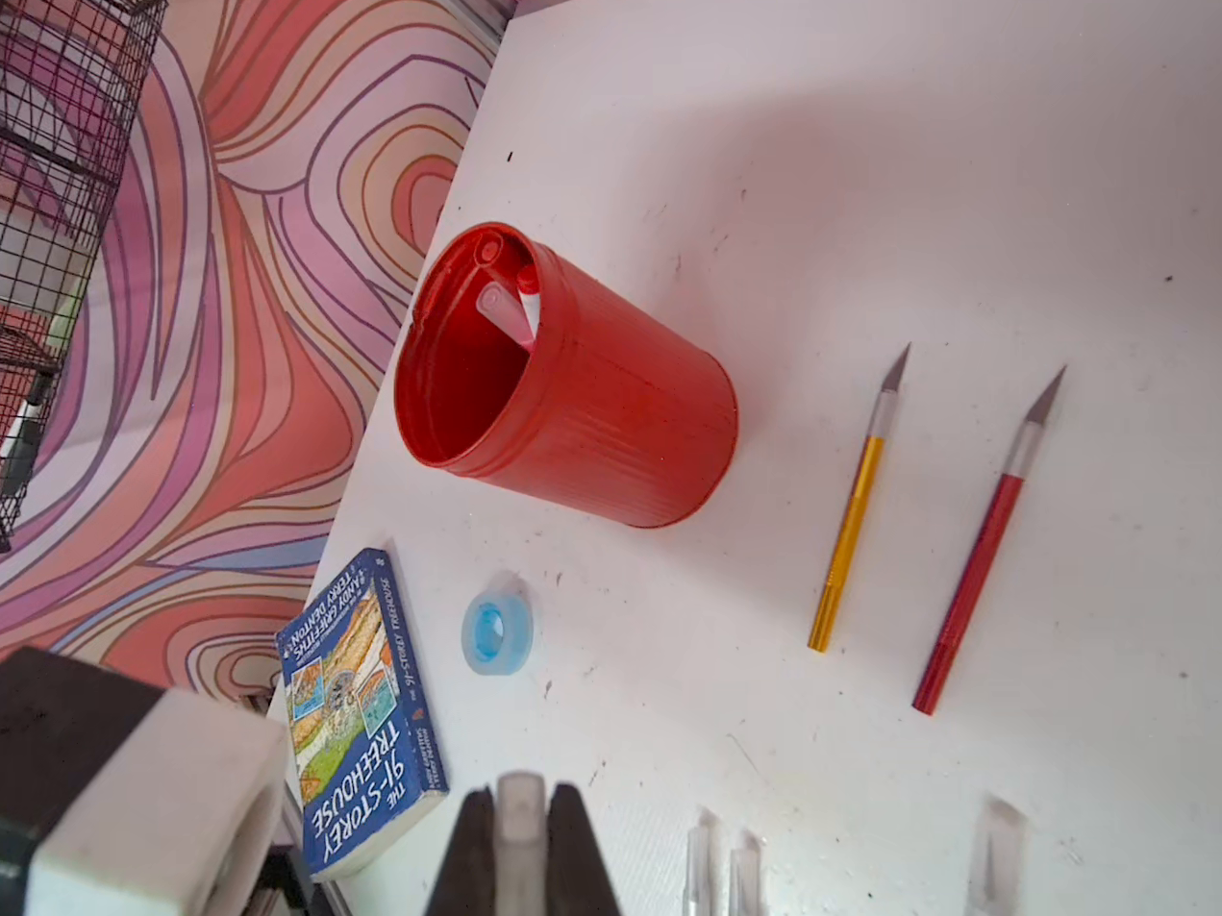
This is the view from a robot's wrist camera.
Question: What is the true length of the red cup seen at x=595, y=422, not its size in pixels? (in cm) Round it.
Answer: 18 cm

